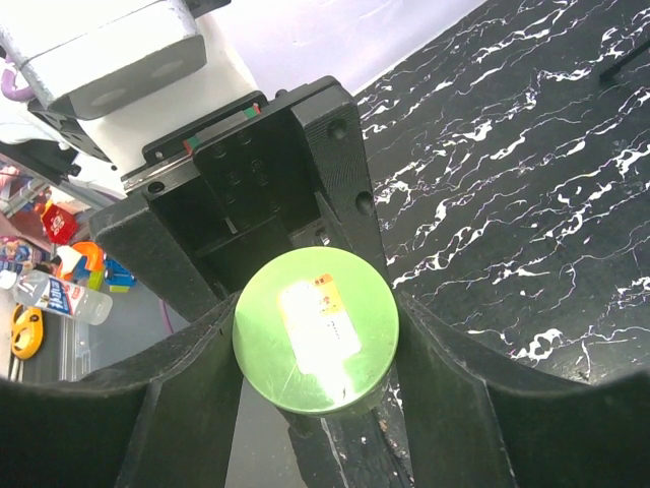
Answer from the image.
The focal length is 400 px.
Let me know the depth of the point at <527, 126>. Answer in cm. Number only.
Answer:
56.1
I need to know which is nearer the camera, the point at <533, 109> or the green cylindrical plastic bottle at <315, 346>.
Answer:
green cylindrical plastic bottle at <315, 346>
How far would I have to move to get from the point at <533, 109> to the green cylindrical plastic bottle at <315, 346> in a straight line in cm? Number only.
Answer:
59.2
In the actual world, the point at <183, 353> is how far from the point at <245, 100> in cm? Number only.
Answer:
9.6
Camera-wise, the point at <183, 353> or the point at <518, 120>, which is closer?
Answer:
point at <183, 353>
The point at <468, 164> closer than the point at <245, 100>?
Answer:
no
What's the z-distance of the point at <442, 124> from the camera in cm? Number only.
Answer:
63.1
